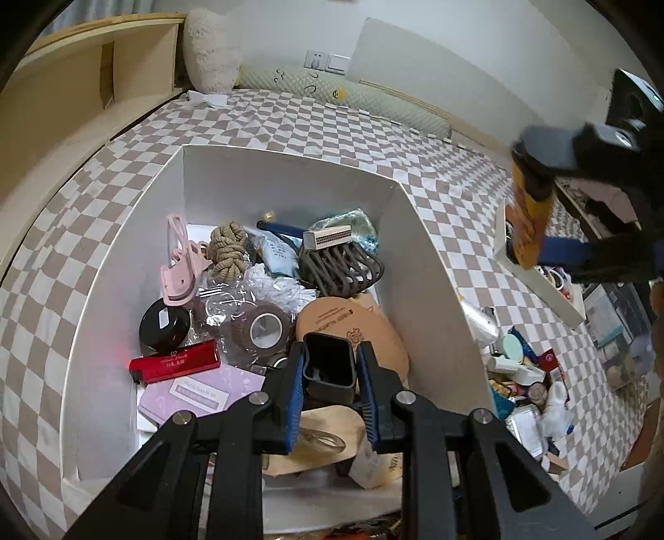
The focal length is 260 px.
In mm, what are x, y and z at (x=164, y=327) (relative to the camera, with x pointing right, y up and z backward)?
(-130, -33, -168)

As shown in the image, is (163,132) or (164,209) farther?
(163,132)

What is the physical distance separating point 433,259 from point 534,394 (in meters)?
0.23

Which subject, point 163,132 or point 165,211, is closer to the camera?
point 165,211

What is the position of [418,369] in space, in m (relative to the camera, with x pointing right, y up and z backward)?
(0.084, -0.080, -0.222)

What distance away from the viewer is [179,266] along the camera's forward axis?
191 millimetres

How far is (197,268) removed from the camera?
18.6cm

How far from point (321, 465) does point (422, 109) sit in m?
1.15

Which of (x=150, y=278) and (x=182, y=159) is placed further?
(x=182, y=159)

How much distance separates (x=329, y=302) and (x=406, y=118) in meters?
0.92

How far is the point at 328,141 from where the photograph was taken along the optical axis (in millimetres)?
546

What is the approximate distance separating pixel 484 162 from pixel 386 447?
1145mm

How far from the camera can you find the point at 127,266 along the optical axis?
14.6cm

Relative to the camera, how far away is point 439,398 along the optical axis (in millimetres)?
190

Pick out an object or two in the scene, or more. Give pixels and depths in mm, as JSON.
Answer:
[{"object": "small harmonica", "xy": [328, 239], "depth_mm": 268}, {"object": "white box", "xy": [125, 266], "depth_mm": 142}, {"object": "lilac card", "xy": [203, 393], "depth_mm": 155}, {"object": "red lighter", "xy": [176, 366], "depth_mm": 158}, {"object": "brown-and-white checked bedspread", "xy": [291, 121], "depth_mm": 570}, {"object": "black round compact", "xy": [165, 322], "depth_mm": 171}]

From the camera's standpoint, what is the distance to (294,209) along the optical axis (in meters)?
0.31

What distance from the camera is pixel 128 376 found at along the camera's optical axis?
5.65 inches

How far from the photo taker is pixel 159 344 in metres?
0.16
